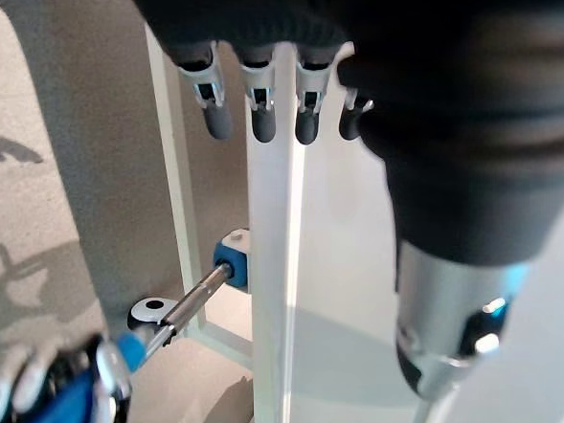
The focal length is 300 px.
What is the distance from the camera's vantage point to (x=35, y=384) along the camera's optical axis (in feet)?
0.53

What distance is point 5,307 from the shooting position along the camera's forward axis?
0.43m

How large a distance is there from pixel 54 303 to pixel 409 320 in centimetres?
57.9

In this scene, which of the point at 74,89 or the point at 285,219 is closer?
the point at 285,219

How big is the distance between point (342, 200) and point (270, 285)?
0.14m

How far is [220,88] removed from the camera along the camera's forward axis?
5.60 inches

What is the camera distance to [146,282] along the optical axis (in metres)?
0.62

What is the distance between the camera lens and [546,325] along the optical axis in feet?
0.53

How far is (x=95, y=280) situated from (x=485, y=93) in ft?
2.02

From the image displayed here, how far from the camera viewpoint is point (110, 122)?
1.672ft

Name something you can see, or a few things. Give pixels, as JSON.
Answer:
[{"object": "blue fitting", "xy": [234, 259]}, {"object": "crank", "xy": [184, 306]}]

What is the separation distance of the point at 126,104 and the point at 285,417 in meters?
0.53

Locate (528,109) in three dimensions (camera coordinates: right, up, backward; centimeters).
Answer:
(3.5, 1.5, -4.3)

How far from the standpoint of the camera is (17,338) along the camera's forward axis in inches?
17.68

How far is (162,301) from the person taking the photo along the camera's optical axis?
62.3cm

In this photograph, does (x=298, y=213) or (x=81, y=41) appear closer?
(x=298, y=213)

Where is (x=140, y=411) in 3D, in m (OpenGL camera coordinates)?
(-0.320, -0.454, -0.658)

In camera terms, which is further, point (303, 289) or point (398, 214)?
point (303, 289)
